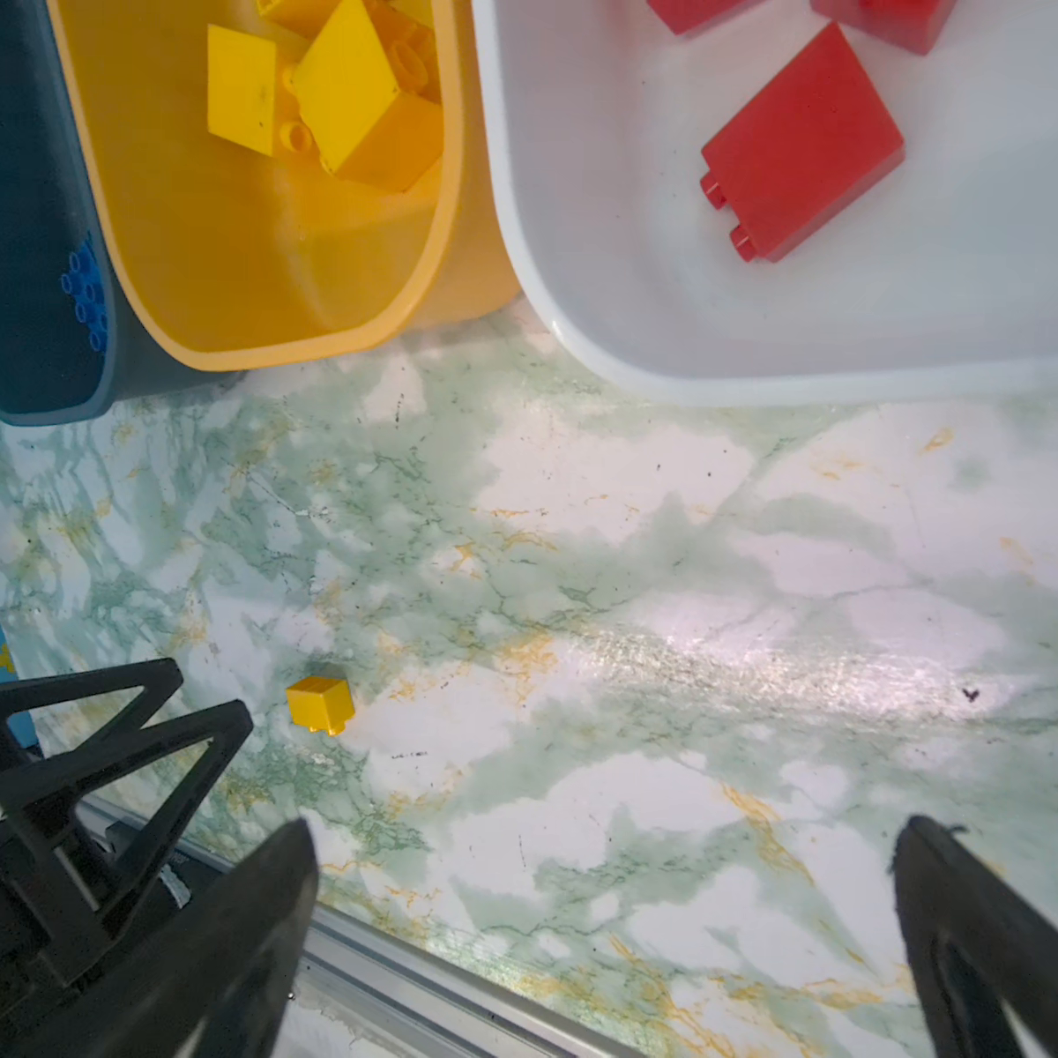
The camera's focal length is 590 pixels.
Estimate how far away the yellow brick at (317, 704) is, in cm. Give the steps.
Physical size ≈ 3.6 cm
Edges: (287, 700), (354, 710)
Apparent size = √((354 - 287)² + (710 - 700)²) = 68 px
Distance from the camera = focal length · physical size / apparent size = 590 · 3.6 / 68 = 31.2 cm
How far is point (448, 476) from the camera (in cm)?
24.6
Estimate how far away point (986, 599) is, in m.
0.163
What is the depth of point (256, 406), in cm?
29.6
